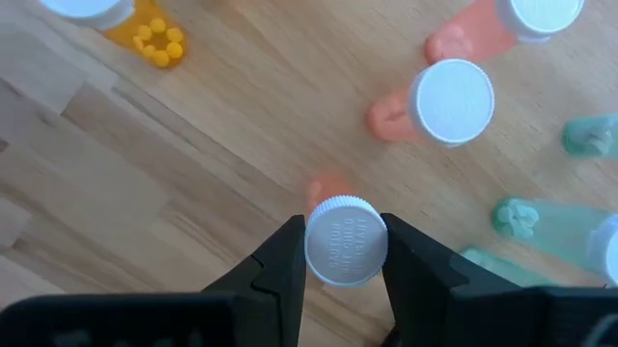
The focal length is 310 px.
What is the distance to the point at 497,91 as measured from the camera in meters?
0.159

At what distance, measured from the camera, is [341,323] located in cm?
31.0

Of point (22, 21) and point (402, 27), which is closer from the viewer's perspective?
point (402, 27)

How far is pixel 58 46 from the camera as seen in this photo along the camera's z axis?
0.862ft

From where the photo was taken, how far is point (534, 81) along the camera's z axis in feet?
0.518

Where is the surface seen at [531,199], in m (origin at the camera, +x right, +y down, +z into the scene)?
(0.117, 0.014, 0.168)

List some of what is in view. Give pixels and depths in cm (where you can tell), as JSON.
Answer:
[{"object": "pink bottle", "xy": [328, 191]}, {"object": "shelf board", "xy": [193, 145], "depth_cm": 28.2}]

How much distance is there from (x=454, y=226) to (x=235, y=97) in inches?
5.06

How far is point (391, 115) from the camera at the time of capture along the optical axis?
138mm

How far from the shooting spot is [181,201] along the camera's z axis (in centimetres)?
28.4

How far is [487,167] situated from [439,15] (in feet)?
0.263

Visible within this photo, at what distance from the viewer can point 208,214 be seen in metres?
0.287

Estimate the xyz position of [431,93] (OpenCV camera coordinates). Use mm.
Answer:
(35, -24, 94)

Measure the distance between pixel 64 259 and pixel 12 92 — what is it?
150 mm

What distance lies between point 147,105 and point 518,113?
11.01 inches

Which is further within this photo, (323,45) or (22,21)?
(22,21)

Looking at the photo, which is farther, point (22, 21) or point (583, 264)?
point (22, 21)

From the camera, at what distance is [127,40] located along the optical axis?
12.1 centimetres
